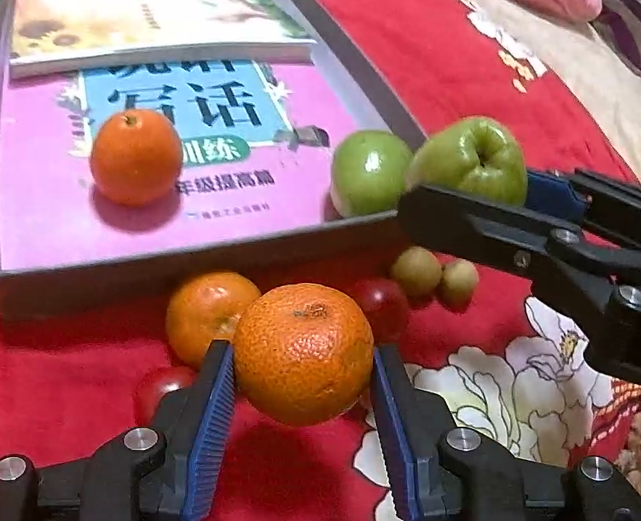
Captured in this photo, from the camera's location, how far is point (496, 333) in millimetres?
228

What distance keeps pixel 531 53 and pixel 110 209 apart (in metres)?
0.497

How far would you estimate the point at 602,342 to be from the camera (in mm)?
84

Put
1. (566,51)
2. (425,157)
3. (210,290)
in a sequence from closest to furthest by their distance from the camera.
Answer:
1. (425,157)
2. (210,290)
3. (566,51)

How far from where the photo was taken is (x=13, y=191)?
164 mm

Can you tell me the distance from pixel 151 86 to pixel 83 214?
0.313 ft

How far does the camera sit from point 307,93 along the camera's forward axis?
0.907 ft

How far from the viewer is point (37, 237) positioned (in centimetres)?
15.9

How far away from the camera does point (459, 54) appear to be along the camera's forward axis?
1.255 feet

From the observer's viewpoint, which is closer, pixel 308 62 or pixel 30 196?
pixel 30 196

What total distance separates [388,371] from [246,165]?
149 mm

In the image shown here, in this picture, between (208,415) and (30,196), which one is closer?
(208,415)

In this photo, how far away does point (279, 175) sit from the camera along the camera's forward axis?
227 millimetres

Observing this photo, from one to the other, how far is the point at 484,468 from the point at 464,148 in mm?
89

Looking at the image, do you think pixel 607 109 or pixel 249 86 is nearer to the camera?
pixel 249 86

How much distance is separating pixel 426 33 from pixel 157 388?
38.6 centimetres

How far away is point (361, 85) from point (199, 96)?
0.106 m

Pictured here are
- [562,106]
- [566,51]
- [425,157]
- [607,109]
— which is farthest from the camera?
[566,51]

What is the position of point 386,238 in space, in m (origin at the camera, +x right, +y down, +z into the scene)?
(0.033, -0.011, 0.220)

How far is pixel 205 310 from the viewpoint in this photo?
15.4cm

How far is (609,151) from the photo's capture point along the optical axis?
15.46 inches

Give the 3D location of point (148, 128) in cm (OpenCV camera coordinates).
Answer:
(-6.8, -5.2, 16.3)

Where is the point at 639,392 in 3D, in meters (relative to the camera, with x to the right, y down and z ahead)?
(0.236, 0.100, 0.259)
